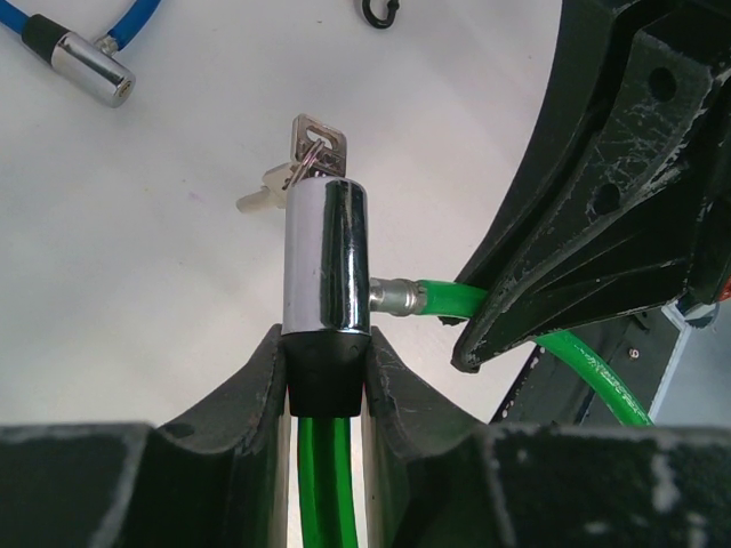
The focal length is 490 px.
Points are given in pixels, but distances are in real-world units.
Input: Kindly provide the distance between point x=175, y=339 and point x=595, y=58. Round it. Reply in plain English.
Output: Just about 10 inches.
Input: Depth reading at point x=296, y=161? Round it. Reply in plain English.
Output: About 5 inches from the camera.
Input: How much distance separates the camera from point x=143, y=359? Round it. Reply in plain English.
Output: Roughly 11 inches from the viewpoint.
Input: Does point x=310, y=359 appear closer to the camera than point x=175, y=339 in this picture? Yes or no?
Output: Yes.
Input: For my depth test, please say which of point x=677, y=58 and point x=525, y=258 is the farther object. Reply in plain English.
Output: Point x=525, y=258 is farther.
